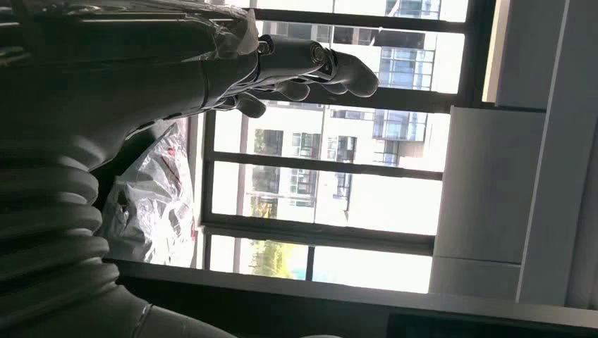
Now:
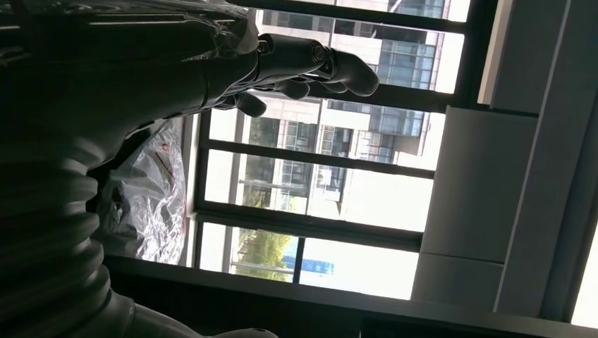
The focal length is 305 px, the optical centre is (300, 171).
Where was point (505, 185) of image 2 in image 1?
[516, 183]
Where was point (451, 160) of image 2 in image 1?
[459, 160]
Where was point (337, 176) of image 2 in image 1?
[343, 184]
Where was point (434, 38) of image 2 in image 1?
[432, 41]
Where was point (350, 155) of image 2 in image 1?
[355, 161]
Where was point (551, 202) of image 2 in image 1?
[565, 198]
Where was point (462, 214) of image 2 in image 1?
[474, 215]
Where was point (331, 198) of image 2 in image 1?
[339, 206]
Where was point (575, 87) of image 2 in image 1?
[581, 80]
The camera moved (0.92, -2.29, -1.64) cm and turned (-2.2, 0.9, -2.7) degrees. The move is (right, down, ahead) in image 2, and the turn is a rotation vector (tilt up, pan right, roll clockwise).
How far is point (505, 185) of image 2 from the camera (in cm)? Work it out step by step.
In image 1: (516, 183)
Lens distortion: small
With the camera's turn undone = (516, 183) rotated by (2.2, -0.9, 2.7) degrees = (508, 181)
Shift in y = 181 - 185 = -4 px, too small to triangulate
Estimated depth ~ 177.8 cm
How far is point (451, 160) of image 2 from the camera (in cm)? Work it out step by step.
In image 1: (459, 160)
Lens distortion: small
With the camera's turn undone = (459, 160) rotated by (2.2, -0.9, 2.7) degrees = (454, 156)
Shift in y = 156 - 160 = -4 px, too small to triangulate
Estimated depth ~ 183.6 cm
